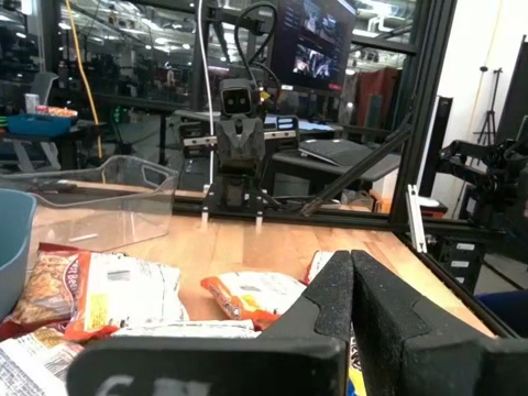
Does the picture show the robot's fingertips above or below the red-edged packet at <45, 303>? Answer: The robot's fingertips appear above the red-edged packet at <45, 303> in the picture.
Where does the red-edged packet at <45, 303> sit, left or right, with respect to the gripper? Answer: Left, I think.
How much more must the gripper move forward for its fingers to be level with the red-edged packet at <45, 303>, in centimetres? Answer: About 20.5 centimetres.
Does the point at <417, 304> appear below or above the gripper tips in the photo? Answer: In the photo, the point at <417, 304> is below the gripper tips.
